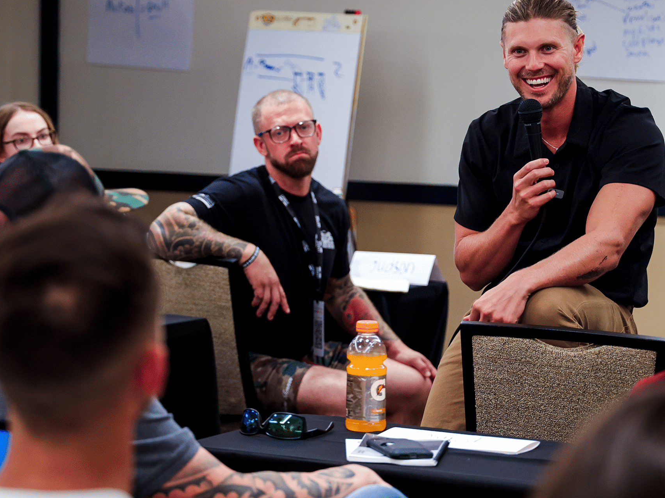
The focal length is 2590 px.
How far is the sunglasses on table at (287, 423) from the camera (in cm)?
655.8
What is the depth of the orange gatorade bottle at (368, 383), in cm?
664.4
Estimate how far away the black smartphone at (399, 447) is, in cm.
640.5
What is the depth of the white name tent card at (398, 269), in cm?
792.3
